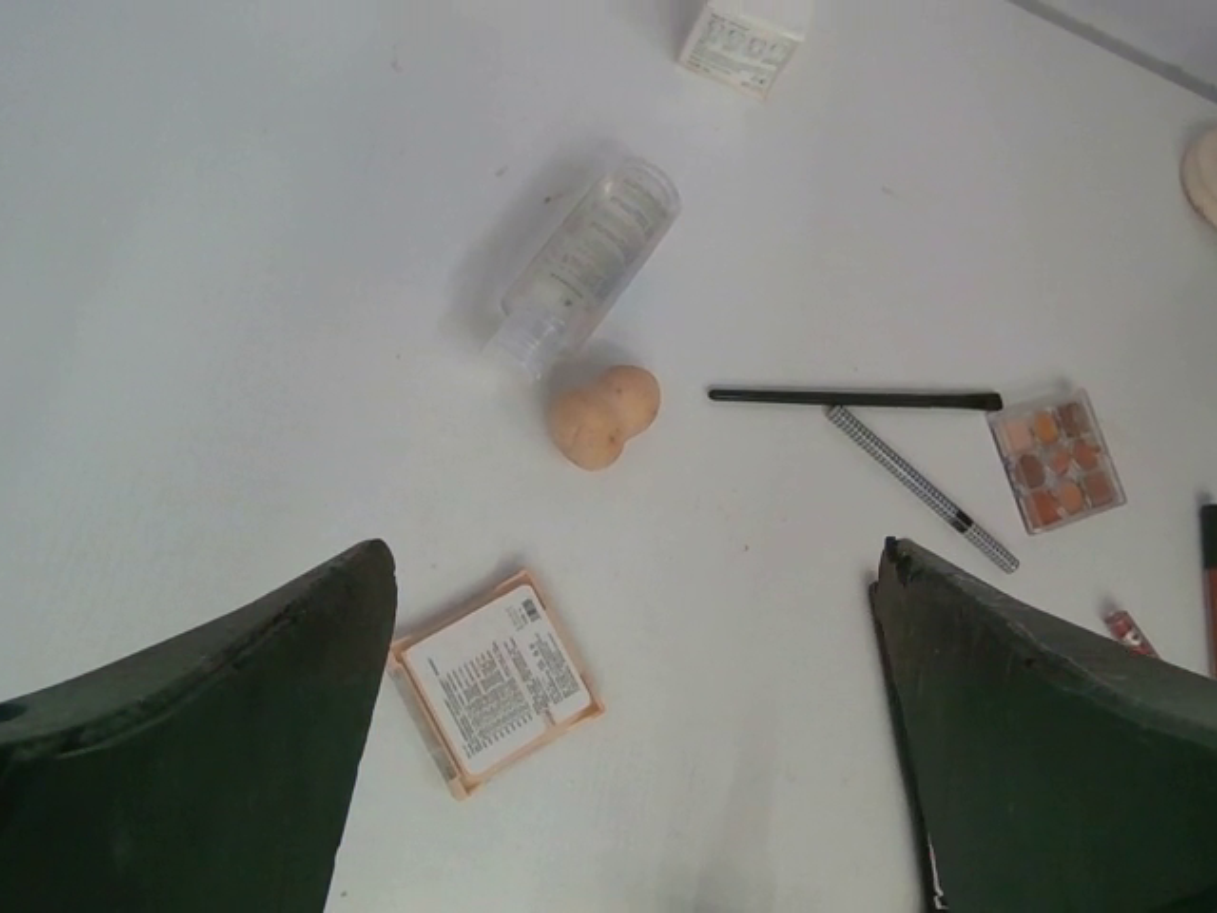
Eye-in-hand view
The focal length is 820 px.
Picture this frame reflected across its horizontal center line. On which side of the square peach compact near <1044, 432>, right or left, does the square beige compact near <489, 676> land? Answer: Left
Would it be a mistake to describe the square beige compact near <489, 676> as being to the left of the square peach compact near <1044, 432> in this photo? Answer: No
